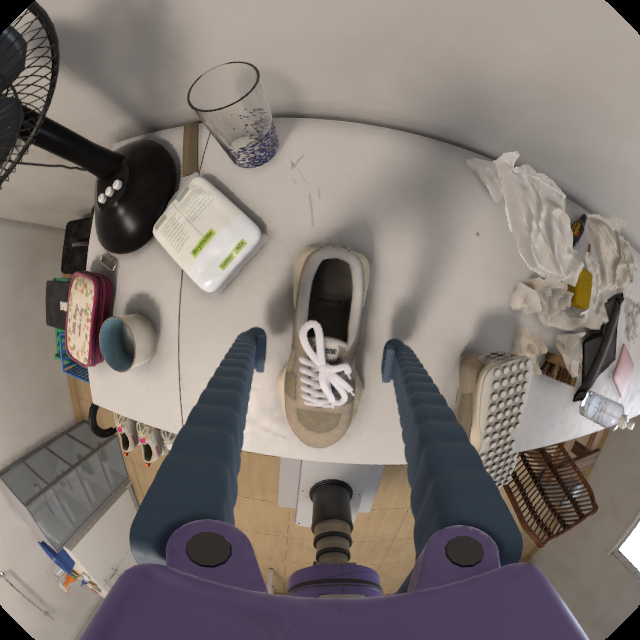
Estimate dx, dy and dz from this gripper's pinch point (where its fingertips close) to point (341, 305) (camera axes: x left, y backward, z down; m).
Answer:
(-0.021, -0.017, -0.057)

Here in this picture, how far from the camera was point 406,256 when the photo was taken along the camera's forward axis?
0.337 metres

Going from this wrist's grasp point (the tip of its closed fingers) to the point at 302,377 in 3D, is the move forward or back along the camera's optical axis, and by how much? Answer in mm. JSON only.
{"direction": "back", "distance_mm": 27}

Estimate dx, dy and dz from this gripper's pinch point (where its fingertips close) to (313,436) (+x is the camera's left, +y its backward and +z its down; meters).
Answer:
(0.014, -0.012, 0.112)

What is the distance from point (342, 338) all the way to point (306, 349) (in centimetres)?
9.2

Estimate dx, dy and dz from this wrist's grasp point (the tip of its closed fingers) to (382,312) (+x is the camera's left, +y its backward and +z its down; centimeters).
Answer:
(-8.0, -4.6, -5.0)

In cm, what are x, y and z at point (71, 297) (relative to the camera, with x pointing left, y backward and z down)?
(43.1, -29.9, -3.9)

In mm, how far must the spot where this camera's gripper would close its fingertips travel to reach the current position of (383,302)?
112

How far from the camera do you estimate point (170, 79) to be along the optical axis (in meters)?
0.198

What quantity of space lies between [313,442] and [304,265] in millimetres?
226

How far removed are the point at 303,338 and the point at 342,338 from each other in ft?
0.315

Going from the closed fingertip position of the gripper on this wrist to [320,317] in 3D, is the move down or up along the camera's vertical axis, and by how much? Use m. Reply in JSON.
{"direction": "up", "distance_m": 0.043}

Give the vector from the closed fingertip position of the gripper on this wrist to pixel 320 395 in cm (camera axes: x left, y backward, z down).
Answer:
(0.5, 1.9, 4.5)

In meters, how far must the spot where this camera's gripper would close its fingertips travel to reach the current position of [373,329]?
0.088

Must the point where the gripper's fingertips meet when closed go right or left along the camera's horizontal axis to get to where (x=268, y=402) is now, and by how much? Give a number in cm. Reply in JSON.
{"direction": "left", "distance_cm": 8.1}

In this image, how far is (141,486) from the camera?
128.5 cm

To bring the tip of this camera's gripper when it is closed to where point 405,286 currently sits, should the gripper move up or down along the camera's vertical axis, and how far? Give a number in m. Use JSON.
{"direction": "up", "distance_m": 0.086}

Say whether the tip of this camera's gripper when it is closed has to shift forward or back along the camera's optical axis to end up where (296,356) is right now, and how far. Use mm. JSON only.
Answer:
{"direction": "back", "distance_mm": 25}

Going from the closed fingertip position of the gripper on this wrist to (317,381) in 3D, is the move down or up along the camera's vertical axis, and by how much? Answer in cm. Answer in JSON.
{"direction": "down", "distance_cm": 2.8}

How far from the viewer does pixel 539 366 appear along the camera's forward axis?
1.159 ft
